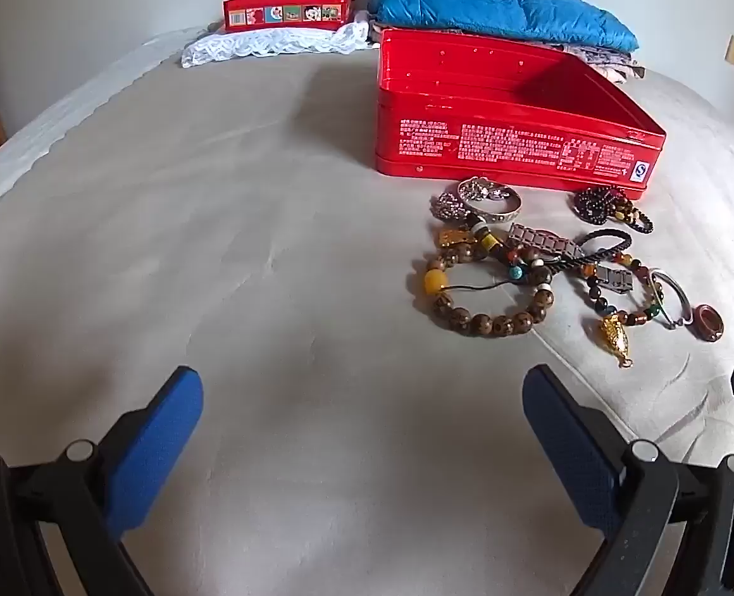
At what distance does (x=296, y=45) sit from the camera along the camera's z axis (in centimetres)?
50.2

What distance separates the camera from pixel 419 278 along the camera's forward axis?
0.219 metres

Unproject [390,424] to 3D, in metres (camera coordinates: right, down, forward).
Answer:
(0.010, 0.056, 0.166)

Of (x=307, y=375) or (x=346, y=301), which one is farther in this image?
(x=346, y=301)

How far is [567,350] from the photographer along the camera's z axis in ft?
0.616

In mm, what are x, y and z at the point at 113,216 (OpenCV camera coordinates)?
(-199, -60, 253)

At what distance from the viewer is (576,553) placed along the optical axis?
4.81 inches

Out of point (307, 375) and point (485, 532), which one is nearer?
point (485, 532)

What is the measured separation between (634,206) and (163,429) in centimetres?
35.8

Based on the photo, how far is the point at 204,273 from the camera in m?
0.218

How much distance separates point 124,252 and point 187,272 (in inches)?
2.38

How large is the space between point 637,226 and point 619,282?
78mm

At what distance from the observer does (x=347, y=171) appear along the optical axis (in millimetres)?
287

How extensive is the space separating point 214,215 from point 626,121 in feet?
1.253

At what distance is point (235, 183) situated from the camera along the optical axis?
0.276 metres

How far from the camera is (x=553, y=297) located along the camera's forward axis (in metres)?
0.203

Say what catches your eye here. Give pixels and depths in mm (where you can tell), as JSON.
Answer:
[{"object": "red-brown ring", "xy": [710, 323]}, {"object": "brown bead bracelet", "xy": [482, 304]}, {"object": "folded blue quilt", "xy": [501, 10], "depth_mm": 469}, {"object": "red lid", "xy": [289, 7], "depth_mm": 518}, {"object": "silver cuff", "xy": [488, 200], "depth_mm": 269}, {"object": "gold pendant", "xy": [616, 336], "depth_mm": 187}]

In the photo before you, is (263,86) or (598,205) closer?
(598,205)
